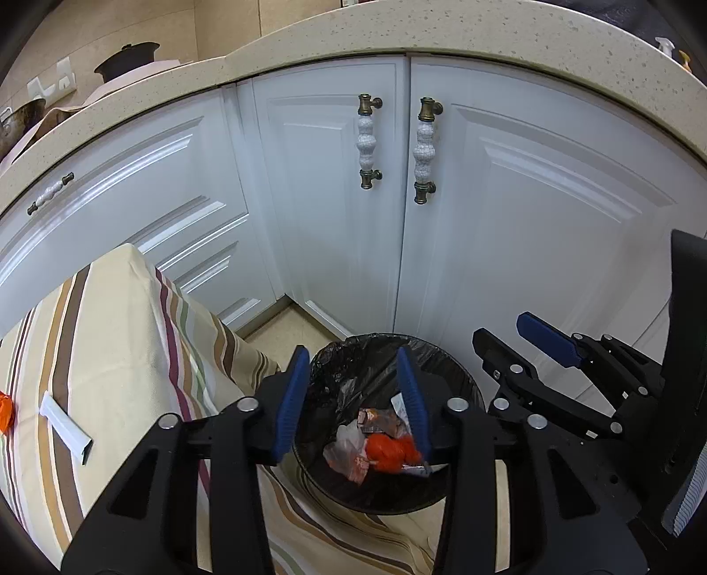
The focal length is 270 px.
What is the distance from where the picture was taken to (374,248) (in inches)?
16.54

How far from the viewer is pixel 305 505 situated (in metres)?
0.269

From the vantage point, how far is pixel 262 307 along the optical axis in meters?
0.799

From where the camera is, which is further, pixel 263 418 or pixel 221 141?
pixel 221 141

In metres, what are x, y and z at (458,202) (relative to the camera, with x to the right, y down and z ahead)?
(0.115, -0.092, 0.277)

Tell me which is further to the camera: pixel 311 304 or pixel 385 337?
pixel 311 304

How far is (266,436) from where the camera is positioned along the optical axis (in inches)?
2.72

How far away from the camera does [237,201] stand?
1.867ft

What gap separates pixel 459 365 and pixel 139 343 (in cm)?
39.6

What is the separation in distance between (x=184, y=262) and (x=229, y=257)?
0.395 feet

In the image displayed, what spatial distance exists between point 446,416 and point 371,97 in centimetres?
31.7

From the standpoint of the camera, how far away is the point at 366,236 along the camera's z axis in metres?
0.416

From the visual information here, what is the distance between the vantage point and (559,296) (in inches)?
9.38

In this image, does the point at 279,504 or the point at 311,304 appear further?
the point at 311,304

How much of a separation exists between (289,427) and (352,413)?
35.3 cm

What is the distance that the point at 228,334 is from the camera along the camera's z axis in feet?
1.339

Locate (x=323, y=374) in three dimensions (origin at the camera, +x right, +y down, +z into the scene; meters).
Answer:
(-0.047, 0.133, 0.396)
